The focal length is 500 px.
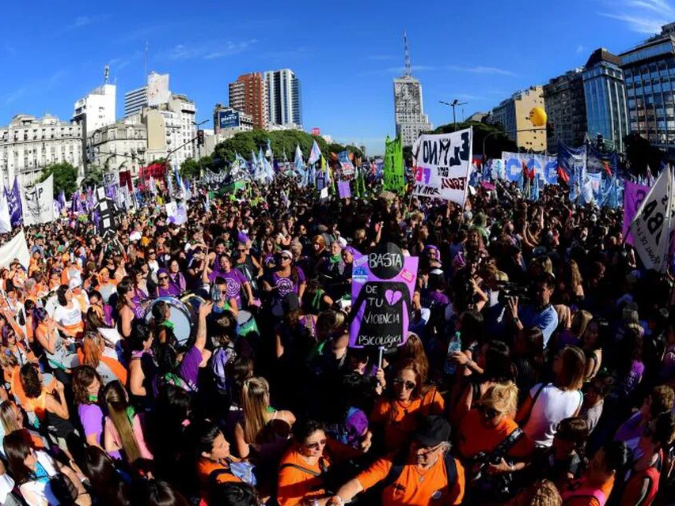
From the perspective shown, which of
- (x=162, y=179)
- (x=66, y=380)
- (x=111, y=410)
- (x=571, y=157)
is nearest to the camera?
(x=111, y=410)

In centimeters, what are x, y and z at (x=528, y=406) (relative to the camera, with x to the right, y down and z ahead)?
(137, 110, 360)

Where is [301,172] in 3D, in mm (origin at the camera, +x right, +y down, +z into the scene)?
(-2164, -4889, 30657)

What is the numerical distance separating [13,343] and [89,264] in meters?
3.85

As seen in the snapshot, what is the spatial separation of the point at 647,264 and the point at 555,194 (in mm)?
14690

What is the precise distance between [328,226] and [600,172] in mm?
12716

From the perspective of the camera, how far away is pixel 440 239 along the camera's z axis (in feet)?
31.1

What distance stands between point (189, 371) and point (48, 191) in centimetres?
1399

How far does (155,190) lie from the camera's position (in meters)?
32.5

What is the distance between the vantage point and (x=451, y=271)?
7.70 metres

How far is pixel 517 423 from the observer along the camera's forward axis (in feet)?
11.8

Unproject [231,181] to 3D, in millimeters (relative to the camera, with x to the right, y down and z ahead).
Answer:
(-6893, -4659, 32800)

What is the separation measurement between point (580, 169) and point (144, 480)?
1859cm

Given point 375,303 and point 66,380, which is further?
point 66,380

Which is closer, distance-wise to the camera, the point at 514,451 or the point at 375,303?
the point at 514,451

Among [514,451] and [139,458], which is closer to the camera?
[514,451]

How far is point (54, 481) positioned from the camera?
355 cm

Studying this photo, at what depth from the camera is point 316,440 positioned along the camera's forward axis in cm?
303

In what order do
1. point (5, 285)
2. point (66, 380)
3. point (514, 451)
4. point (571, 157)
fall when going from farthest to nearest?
point (571, 157) → point (5, 285) → point (66, 380) → point (514, 451)

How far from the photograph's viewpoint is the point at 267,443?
139 inches

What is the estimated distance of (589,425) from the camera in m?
3.59

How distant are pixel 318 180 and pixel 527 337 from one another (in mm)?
20866

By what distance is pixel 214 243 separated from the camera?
908cm
